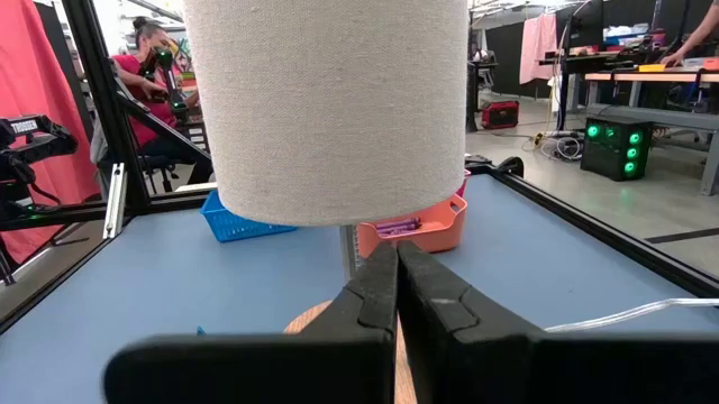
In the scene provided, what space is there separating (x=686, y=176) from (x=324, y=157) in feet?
12.436

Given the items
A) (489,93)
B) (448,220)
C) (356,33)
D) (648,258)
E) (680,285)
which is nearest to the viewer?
(356,33)

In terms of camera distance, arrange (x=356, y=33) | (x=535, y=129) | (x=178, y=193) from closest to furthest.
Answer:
(x=356, y=33)
(x=178, y=193)
(x=535, y=129)

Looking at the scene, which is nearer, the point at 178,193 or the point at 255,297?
the point at 255,297

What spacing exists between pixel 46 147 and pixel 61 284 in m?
0.377

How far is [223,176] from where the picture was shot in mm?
192

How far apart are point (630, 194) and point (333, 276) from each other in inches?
118.02

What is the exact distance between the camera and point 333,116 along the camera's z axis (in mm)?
156

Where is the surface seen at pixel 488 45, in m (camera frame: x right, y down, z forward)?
(1.675, -2.009, 4.726)

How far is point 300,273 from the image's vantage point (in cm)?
46.8

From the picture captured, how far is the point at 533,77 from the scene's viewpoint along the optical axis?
4.554 m

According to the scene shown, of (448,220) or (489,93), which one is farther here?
(489,93)

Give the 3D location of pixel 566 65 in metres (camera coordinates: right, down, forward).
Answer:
(1.983, -1.287, 3.472)

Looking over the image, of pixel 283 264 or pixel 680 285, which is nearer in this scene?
pixel 680 285

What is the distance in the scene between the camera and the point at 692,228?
2.128 meters

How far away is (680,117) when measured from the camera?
2747 millimetres

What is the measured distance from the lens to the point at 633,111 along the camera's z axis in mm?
3062

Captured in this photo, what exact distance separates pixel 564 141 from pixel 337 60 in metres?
4.031

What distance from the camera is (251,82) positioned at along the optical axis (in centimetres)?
15.7

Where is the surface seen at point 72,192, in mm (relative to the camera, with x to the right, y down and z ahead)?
(-2198, -64, 2799)

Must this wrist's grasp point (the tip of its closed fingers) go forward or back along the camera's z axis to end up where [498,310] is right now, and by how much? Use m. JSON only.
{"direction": "back", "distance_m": 0.043}

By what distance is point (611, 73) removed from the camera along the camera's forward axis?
10.139ft

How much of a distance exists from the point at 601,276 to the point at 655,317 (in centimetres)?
7.1

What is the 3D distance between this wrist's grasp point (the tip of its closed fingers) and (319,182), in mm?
69

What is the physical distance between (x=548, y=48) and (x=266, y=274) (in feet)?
15.618

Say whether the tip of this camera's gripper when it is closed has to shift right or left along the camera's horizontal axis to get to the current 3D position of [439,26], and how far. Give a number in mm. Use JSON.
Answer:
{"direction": "right", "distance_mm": 25}

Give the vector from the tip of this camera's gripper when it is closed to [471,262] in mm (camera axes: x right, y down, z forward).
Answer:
(130, 58, 350)
